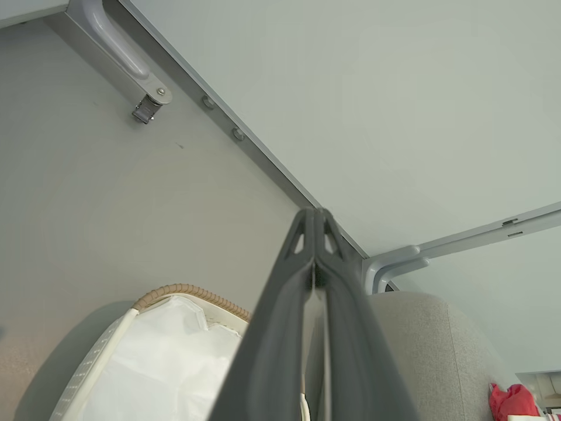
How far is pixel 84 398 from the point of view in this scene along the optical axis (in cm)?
25.3

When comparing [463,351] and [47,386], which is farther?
[463,351]

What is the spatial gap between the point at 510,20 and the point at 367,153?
1.114ft

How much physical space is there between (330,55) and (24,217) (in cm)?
54.6

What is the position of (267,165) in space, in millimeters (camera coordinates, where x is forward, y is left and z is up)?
(815, 35, 128)

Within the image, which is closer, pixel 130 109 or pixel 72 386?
pixel 72 386

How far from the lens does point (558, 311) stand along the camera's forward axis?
843 mm

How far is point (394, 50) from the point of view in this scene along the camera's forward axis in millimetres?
483

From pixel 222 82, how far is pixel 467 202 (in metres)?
0.642

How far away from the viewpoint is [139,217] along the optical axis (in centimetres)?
51.4

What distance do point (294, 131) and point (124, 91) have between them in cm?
35.2

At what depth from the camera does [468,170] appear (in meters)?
0.602

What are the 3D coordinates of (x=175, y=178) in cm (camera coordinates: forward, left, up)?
(59.2, 20.9, 6.5)

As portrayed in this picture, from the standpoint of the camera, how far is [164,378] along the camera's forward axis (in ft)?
1.350

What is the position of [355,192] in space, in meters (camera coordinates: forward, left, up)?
(0.730, -0.197, 0.048)

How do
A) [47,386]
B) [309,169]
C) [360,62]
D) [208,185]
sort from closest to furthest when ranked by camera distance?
[47,386], [360,62], [208,185], [309,169]

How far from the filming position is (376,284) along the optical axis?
2.980 feet

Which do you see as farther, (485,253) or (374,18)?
(485,253)

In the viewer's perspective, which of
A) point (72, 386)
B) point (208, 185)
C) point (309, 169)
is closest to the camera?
point (72, 386)

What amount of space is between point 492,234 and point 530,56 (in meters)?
0.461

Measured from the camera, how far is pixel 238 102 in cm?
64.4

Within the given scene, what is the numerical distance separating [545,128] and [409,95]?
0.273 meters

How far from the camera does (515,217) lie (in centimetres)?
65.5
